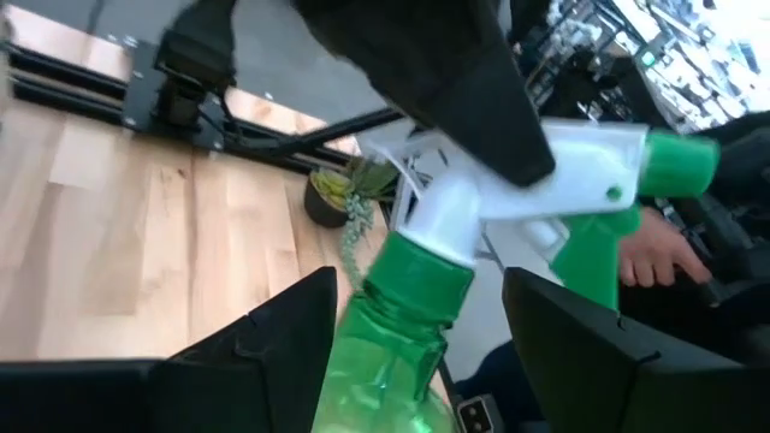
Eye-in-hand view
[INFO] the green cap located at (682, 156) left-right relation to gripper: right
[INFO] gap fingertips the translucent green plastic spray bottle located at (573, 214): 4 centimeters
